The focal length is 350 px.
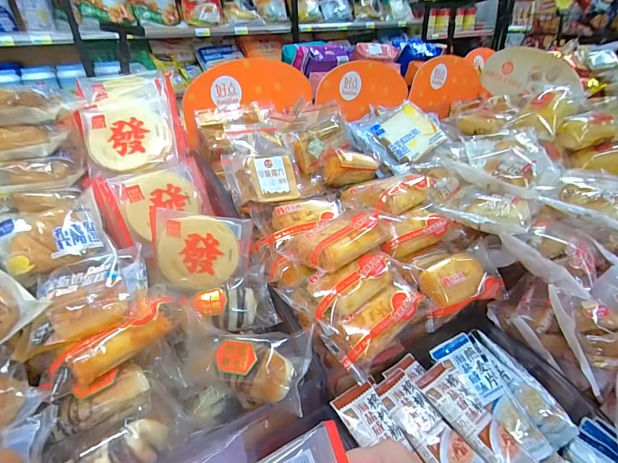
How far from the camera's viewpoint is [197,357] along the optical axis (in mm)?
426

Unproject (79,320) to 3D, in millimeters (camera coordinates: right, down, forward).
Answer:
(-230, 90, 351)

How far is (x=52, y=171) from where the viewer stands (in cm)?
48.5

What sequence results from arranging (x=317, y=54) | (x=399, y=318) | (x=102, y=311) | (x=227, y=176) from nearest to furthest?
1. (x=102, y=311)
2. (x=399, y=318)
3. (x=227, y=176)
4. (x=317, y=54)

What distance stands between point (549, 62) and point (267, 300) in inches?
36.38

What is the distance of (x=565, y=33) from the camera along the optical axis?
1671 mm

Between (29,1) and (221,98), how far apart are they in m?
1.502

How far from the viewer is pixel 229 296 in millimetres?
471

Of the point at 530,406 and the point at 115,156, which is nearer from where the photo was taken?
the point at 530,406

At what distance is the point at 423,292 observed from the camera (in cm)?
49.0

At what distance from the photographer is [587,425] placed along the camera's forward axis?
1.464ft

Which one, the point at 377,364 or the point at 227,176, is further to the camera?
the point at 227,176

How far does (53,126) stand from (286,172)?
0.327m

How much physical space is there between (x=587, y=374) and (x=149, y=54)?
2214 millimetres

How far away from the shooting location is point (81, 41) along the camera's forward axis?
1.619 meters

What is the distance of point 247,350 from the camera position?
39.2cm

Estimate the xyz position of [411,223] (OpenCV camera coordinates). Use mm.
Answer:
(159, -13, 540)

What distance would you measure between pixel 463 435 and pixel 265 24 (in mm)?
2174

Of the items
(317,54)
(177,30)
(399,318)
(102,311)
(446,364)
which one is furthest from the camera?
(177,30)

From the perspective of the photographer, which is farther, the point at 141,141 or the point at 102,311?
the point at 141,141

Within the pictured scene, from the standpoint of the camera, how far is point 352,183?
62.5cm

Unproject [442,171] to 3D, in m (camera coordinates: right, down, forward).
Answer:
(0.249, -0.112, 0.651)

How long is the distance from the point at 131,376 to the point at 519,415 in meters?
0.466
